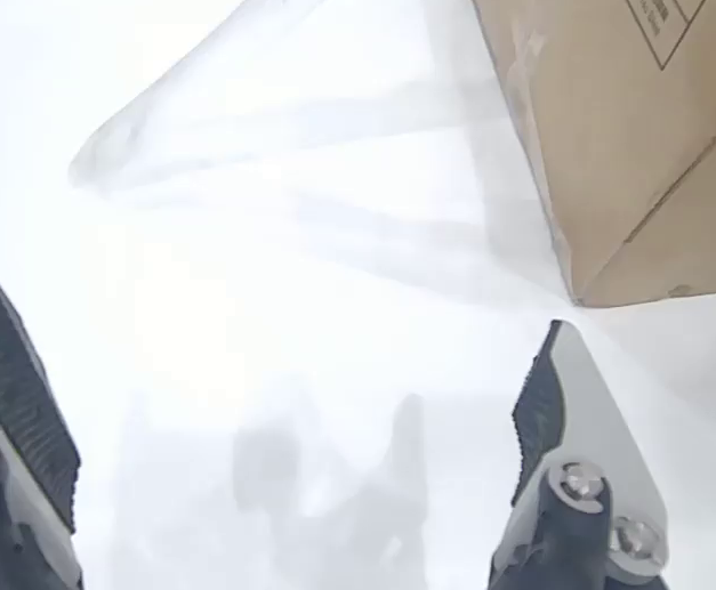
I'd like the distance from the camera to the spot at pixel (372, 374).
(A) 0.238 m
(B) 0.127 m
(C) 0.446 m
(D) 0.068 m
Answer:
A
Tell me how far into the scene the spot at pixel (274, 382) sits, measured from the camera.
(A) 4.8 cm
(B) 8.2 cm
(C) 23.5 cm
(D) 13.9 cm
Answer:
C
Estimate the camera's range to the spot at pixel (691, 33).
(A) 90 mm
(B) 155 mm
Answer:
B
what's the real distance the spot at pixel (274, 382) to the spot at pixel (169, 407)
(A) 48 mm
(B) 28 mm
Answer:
A
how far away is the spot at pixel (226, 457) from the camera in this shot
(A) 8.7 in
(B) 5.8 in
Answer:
A
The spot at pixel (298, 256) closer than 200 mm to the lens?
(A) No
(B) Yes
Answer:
A
